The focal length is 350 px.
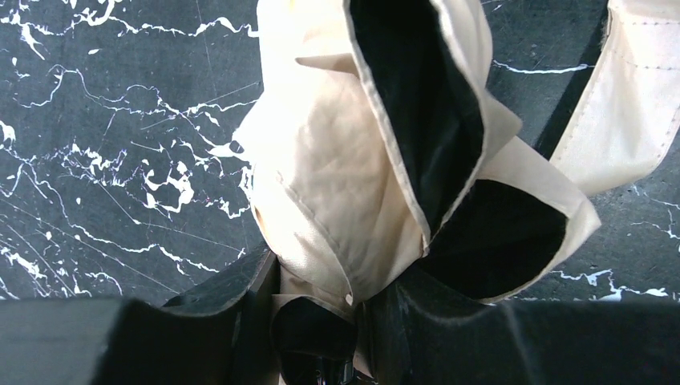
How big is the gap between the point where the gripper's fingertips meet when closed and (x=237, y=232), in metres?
0.063

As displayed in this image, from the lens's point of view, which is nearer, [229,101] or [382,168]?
[382,168]

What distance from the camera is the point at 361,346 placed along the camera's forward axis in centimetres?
11.1

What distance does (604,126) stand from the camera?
0.109m

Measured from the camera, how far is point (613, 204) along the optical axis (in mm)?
120

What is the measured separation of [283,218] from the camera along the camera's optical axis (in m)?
0.103

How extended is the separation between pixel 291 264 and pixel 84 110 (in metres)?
0.218

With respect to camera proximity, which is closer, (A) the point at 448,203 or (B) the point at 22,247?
(A) the point at 448,203

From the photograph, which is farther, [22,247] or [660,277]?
[22,247]

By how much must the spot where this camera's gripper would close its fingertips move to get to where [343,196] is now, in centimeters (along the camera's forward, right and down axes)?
(-5.8, 0.5, -1.7)

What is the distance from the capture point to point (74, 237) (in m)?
0.248

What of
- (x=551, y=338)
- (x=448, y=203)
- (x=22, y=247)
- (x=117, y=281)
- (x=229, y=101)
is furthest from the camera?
(x=22, y=247)

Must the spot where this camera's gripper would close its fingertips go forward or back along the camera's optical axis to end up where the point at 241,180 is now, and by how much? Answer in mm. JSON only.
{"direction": "forward", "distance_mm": 34}

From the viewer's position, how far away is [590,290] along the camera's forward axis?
12.5 cm

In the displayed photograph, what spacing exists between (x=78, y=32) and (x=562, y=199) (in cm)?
29.3

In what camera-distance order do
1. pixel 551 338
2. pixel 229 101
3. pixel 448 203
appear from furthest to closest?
pixel 229 101 → pixel 448 203 → pixel 551 338

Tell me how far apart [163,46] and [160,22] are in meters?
0.013

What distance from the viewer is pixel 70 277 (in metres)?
0.253

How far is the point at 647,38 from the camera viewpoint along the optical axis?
0.111m

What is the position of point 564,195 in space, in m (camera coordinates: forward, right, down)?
(0.081, 0.054, 0.000)

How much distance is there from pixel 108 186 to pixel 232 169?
105 millimetres

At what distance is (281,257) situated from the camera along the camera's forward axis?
0.107m

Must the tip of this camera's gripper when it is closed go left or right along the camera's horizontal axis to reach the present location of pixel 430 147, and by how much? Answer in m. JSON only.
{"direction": "right", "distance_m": 0.025}

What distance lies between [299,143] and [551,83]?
0.098m

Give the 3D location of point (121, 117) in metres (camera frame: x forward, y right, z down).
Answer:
(0.219, -0.135, -0.050)

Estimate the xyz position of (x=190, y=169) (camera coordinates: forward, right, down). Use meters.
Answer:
(0.198, -0.082, -0.015)

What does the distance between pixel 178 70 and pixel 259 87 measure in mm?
58
